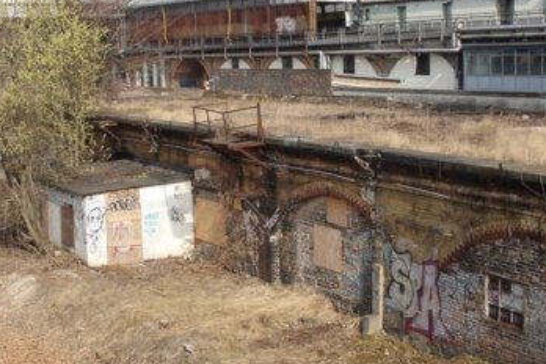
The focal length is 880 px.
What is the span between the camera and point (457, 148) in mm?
16745

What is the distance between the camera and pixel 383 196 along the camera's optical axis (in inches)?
661

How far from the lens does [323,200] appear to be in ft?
60.5

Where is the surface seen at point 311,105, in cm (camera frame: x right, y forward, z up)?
(122, 2891, 248)

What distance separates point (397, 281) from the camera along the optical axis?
1657 cm

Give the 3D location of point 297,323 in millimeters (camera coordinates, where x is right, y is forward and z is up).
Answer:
(439, 17204, -2697)

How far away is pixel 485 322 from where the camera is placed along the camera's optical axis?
14.9m

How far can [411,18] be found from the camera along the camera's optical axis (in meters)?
46.3

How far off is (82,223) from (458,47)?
2383 centimetres

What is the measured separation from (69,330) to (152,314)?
1759 mm

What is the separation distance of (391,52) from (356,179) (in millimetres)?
27343

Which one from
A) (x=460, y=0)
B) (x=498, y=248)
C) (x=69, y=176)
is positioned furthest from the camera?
(x=460, y=0)

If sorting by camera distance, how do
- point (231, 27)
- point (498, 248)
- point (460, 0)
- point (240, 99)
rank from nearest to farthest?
point (498, 248), point (240, 99), point (460, 0), point (231, 27)

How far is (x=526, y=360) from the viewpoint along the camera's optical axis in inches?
561

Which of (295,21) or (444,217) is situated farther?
(295,21)

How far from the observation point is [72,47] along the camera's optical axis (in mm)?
21673

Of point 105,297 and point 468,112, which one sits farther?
point 468,112

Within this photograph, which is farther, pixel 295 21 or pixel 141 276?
pixel 295 21

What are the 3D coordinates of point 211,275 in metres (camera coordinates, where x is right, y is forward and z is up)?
(-1.47, 20.88, -2.18)

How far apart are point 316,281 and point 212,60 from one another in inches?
1464

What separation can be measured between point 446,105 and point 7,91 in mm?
12782

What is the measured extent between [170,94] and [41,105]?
1670cm

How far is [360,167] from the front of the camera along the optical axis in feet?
56.3
